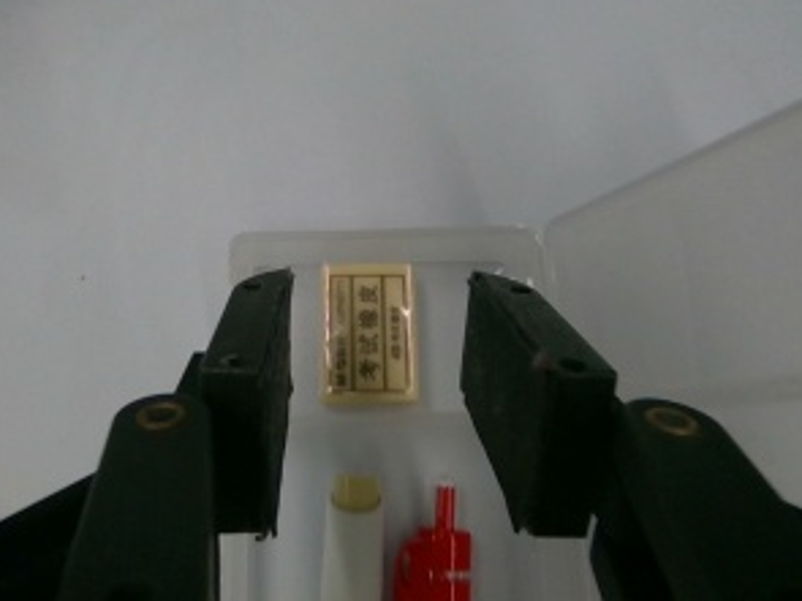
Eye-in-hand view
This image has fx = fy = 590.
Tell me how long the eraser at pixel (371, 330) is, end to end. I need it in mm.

About 31mm.

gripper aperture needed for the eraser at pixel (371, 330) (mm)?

About 19mm.

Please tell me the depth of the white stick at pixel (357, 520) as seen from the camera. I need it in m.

About 0.12m.

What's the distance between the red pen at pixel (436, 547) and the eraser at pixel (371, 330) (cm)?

About 5cm.

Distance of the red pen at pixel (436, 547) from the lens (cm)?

About 12cm.

